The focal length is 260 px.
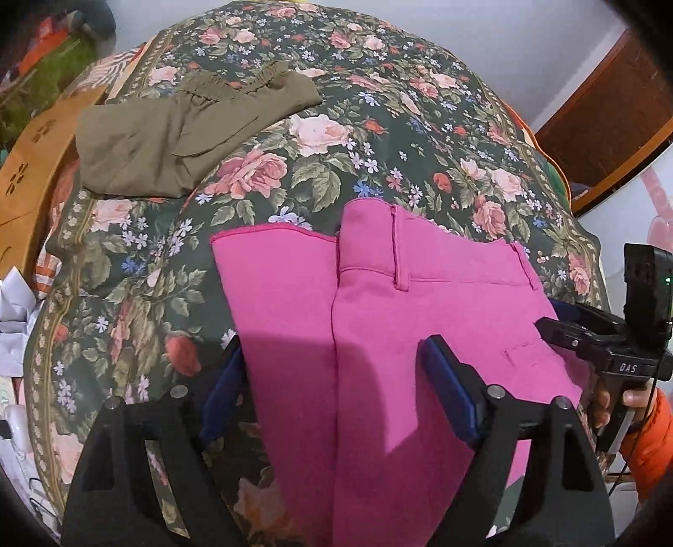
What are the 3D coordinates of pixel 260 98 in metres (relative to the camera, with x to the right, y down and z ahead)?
(-0.095, -0.215, 0.258)

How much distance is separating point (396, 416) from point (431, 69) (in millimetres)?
572

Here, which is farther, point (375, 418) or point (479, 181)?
point (479, 181)

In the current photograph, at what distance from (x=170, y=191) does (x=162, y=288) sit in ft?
0.560

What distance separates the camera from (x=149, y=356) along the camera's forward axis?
0.100m

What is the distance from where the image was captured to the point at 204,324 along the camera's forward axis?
117mm

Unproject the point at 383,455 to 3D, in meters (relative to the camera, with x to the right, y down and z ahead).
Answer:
(0.018, 0.072, 0.081)

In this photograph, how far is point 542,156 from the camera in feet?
1.131

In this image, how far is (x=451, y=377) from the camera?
3.16 inches

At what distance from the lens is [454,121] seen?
1.101ft

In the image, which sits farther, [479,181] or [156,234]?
[479,181]

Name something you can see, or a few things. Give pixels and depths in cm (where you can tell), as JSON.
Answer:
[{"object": "floral bedspread", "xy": [337, 168], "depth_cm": 18.9}, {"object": "wooden door", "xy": [610, 105]}, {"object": "brown board", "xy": [30, 185]}, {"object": "pink pants", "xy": [379, 320], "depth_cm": 11.1}]

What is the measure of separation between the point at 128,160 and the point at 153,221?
8.6 cm

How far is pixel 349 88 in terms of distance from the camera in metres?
0.239

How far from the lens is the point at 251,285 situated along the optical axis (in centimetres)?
11.5

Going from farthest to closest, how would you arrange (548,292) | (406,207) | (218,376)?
(548,292) → (406,207) → (218,376)

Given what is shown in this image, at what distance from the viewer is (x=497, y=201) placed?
0.903 ft

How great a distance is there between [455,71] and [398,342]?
22.79 inches
